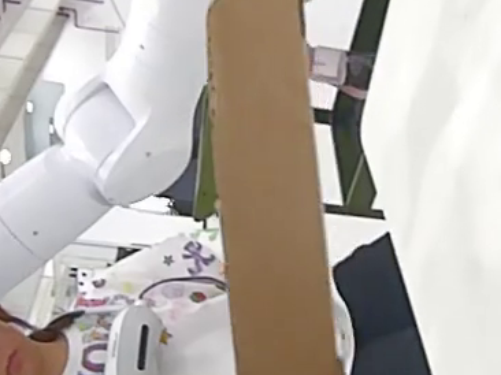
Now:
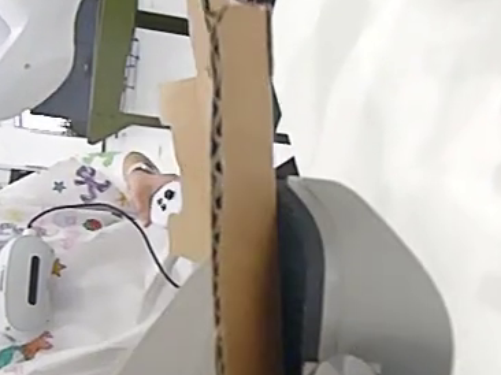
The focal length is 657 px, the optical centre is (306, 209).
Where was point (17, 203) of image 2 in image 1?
[130, 276]
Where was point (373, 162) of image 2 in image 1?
[465, 231]
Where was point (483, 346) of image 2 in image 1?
out of view
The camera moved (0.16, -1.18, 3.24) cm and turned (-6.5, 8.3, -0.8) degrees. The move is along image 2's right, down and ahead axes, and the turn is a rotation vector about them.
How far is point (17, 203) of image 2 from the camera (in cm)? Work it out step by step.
In image 1: (130, 276)
Lens distortion: small
Without the rotation = (130, 276) rotated by (6.5, -8.3, 0.8) degrees = (24, 199)
Shift in x = 24 - 17 = 7 px, too small to triangulate
Estimated depth ≈ 108.1 cm
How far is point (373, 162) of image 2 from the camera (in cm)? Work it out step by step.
In image 1: (465, 231)
Lens distortion: small
Without the rotation = (465, 231) rotated by (6.5, -8.3, 0.8) degrees = (367, 158)
Shift in x = 367 - 373 = -6 px, too small to triangulate
Estimated depth ≈ 50.2 cm
